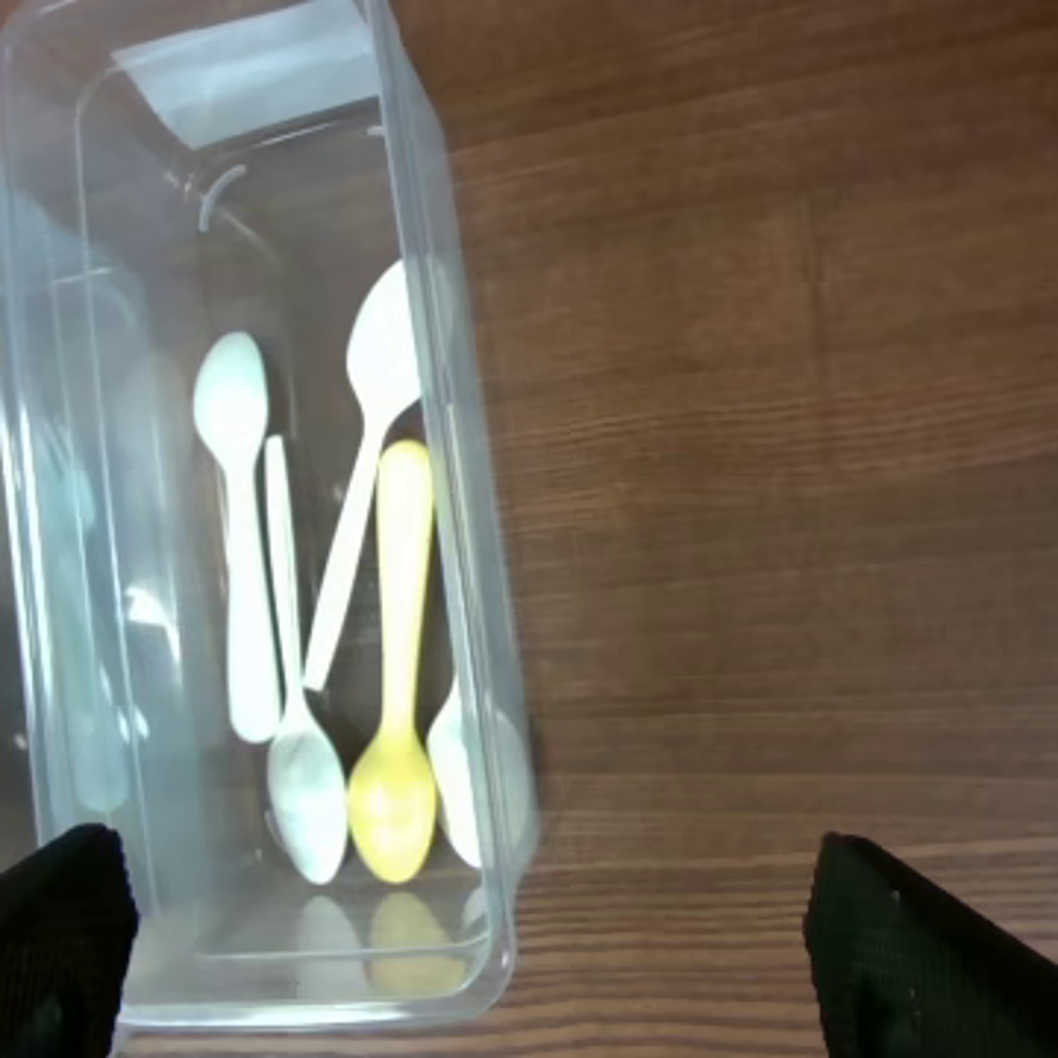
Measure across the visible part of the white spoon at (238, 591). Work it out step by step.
Physical size ≈ 15.7 cm
Opposite edges: (228, 336), (244, 738)
Size in the image = √((244 - 228)² + (738 - 336)²) = 402 px
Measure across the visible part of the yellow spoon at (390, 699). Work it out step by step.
Physical size ≈ 15.7 cm
Opposite edges: (390, 448), (390, 880)
Size in the image = 880 - 448 = 432 px
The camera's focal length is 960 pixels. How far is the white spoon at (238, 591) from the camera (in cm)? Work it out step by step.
Distance from the camera = focal length · physical size / size in the image = 960 · 15.7 / 402 = 37.5 cm
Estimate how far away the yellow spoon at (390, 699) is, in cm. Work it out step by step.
Distance from the camera = focal length · physical size / size in the image = 960 · 15.7 / 432 = 34.9 cm
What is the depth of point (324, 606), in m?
0.360
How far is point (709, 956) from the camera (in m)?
0.324
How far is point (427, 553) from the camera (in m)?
0.350
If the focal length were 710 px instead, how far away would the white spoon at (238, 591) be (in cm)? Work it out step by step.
Distance from the camera = focal length · physical size / size in the image = 710 · 15.7 / 402 = 27.7 cm
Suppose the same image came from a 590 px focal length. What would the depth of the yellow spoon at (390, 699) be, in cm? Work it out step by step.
Distance from the camera = focal length · physical size / size in the image = 590 · 15.7 / 432 = 21.4 cm
